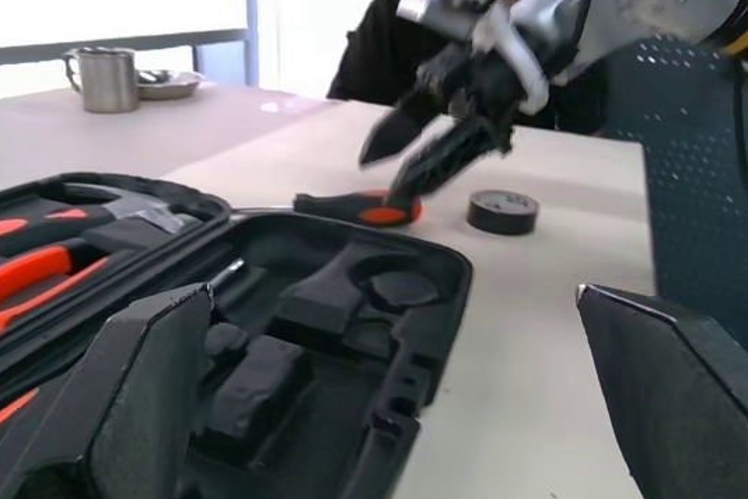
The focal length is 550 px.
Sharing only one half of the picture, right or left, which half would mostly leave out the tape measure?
left
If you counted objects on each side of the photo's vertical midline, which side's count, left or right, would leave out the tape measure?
left
